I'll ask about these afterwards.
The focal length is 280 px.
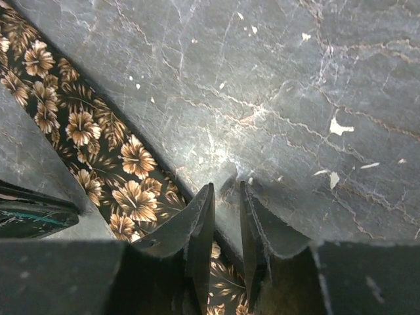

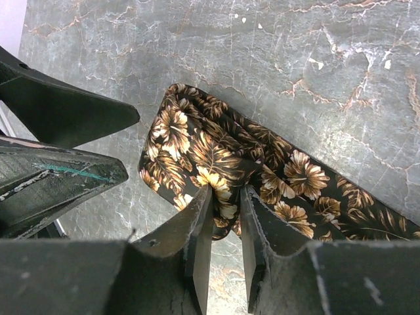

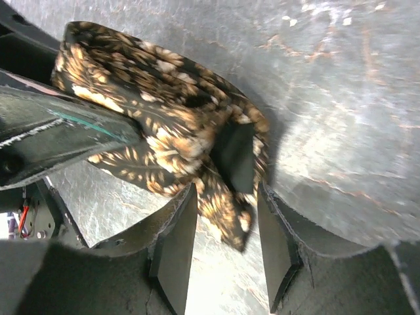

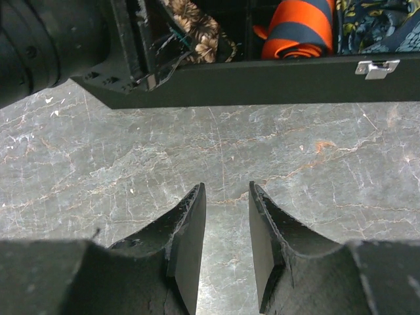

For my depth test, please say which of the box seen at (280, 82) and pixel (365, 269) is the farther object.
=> The farther one is the box seen at (280, 82).
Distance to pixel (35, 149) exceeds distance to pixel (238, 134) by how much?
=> Roughly 6.3 centimeters farther from the camera.
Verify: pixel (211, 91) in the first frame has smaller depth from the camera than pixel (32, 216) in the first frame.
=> yes
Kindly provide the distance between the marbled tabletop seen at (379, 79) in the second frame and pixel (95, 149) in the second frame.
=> Approximately 26.3 centimeters.
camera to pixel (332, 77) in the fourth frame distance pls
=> Maybe 24.5 centimeters.
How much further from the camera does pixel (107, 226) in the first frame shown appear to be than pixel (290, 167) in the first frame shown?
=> Just about 5.8 centimeters.
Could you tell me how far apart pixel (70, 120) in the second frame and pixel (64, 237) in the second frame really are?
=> Just about 19.7 centimeters.
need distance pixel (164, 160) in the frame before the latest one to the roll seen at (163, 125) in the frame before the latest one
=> Approximately 2.3 centimeters.
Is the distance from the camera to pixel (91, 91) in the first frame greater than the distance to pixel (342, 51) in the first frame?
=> yes
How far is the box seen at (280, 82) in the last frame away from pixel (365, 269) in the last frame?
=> Approximately 25.2 centimeters.
